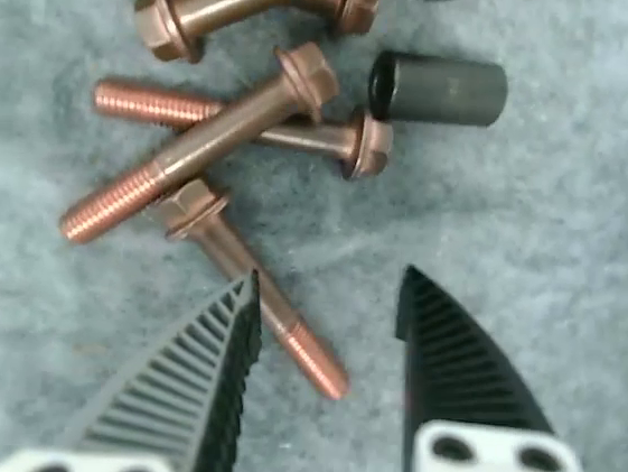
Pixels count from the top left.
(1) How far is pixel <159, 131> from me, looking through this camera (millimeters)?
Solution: 130 mm
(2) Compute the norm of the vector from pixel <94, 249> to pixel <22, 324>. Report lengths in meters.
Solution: 0.025 m
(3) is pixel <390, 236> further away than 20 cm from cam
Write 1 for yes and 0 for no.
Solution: 0
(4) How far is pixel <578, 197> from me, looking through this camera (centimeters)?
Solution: 15.9 cm
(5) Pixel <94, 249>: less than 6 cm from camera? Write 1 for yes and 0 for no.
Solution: 0
